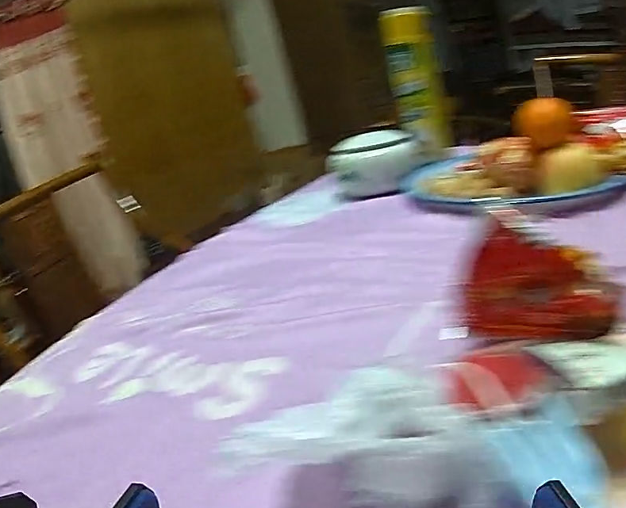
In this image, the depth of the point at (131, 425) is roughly 282 millimeters.
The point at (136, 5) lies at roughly 1918 millimeters from the camera.
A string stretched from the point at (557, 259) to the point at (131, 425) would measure 267 millimeters.
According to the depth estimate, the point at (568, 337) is 214 millimeters from the camera.
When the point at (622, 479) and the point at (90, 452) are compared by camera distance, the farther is the point at (90, 452).
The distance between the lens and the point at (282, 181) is 2335 millimeters.
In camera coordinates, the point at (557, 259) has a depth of 217 millimeters.
